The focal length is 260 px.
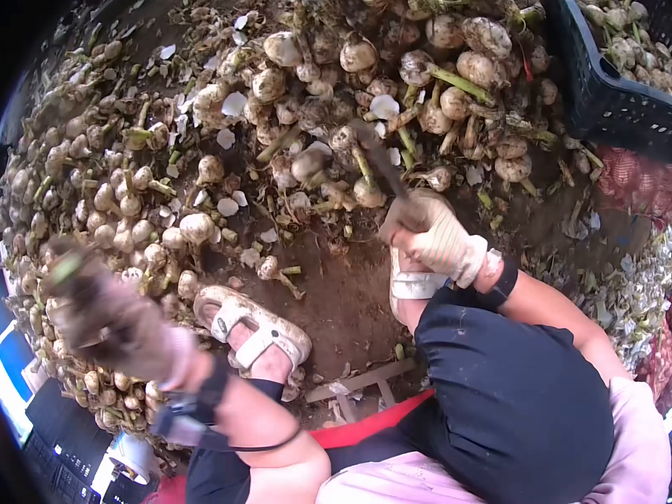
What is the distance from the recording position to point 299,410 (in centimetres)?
57.2

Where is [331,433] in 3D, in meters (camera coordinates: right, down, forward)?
(-0.020, 0.343, 0.405)

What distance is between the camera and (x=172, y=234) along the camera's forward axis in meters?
0.40

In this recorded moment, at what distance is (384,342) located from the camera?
1.678 ft

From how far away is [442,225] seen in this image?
24.8cm

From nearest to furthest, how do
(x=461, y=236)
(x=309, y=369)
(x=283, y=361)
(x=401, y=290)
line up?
(x=461, y=236) → (x=401, y=290) → (x=283, y=361) → (x=309, y=369)

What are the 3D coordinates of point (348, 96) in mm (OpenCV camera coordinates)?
(11, -212, 307)

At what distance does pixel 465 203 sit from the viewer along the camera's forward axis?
0.39 meters

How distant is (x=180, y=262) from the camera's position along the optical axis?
1.477ft

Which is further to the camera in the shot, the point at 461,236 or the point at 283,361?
the point at 283,361

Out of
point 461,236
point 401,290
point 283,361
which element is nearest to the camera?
point 461,236

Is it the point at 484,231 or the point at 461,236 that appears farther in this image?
the point at 484,231

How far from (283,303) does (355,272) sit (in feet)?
0.50

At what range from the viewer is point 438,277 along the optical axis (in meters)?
0.36

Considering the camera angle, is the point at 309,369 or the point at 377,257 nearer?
the point at 377,257

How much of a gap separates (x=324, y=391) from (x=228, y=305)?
298mm

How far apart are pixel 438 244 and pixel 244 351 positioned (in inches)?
14.60

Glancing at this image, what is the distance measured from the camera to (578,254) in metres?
0.40

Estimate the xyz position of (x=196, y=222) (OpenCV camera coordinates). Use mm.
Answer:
(-234, -50, 382)

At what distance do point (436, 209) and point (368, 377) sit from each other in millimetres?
428

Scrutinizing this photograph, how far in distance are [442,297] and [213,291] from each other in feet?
1.24

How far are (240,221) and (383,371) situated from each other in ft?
1.40

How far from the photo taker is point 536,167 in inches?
13.66
